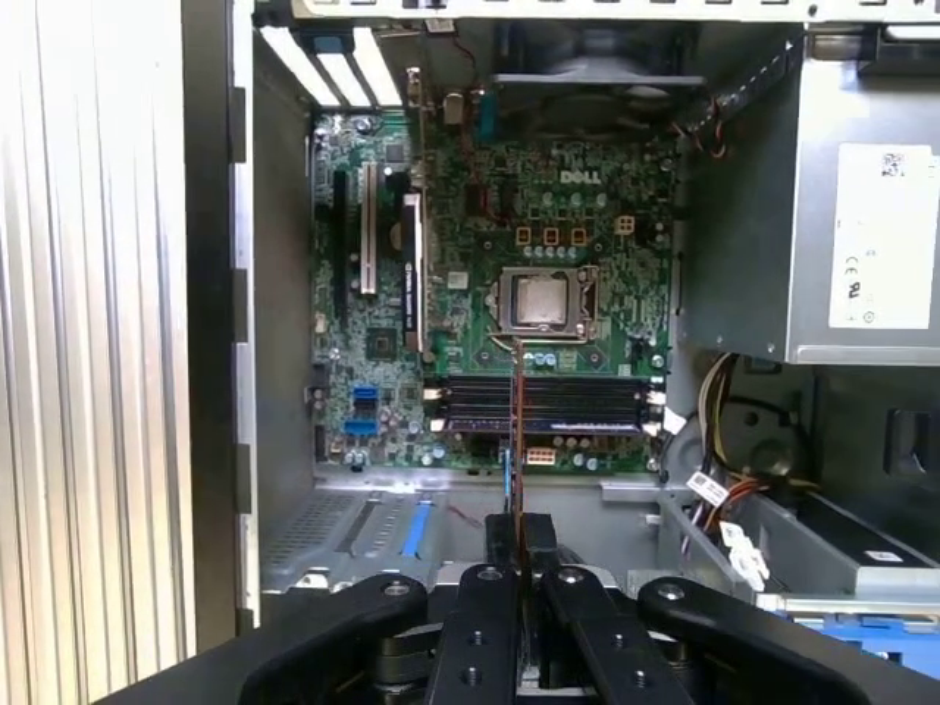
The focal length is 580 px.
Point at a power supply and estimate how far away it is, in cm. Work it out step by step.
Pixel: (868, 191)
Endpoints: (808, 363), (815, 37)
Apparent size = √((815 - 808)² + (363 - 37)²) = 326 px
Physical size ≈ 13.8 cm
Distance from the camera = focal length · physical size / apparent size = 580 · 13.8 / 326 = 24.6 cm
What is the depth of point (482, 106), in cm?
35.2
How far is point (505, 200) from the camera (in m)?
0.389
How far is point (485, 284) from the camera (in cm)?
39.7
